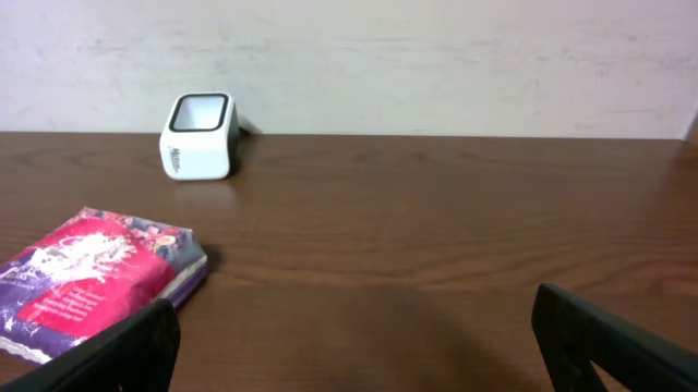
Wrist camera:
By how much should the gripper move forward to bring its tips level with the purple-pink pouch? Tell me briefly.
About 144 mm along the axis.
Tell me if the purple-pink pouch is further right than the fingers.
No
